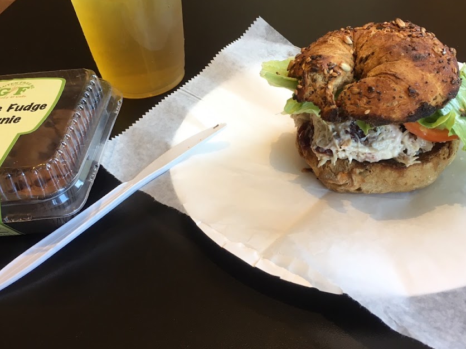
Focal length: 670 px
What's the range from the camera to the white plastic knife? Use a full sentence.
The estimated depth of the white plastic knife from the camera is 14.9 inches.
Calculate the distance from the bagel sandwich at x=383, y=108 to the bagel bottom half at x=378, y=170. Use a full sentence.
The distance separating the bagel sandwich at x=383, y=108 and the bagel bottom half at x=378, y=170 is roughly 1.7 inches.
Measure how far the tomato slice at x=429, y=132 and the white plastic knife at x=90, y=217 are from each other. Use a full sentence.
The Euclidean distance from the tomato slice at x=429, y=132 to the white plastic knife at x=90, y=217 measures 7.9 inches.
